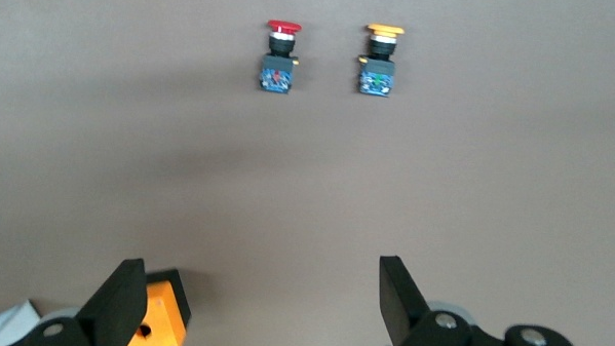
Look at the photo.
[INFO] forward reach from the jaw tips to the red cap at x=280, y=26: 27.8 cm
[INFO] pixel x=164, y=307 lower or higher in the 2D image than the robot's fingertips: lower
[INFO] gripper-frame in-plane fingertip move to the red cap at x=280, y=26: 0.5 cm right; 12.8 cm up
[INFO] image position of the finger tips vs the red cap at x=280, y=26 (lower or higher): lower
